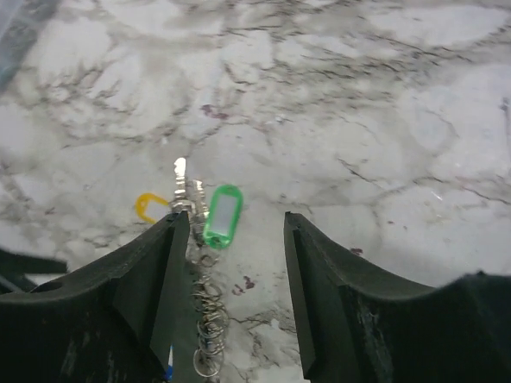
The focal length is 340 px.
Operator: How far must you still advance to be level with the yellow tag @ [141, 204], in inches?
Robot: Around 3.5 in to go.
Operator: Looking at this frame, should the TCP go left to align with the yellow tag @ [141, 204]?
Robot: Yep.
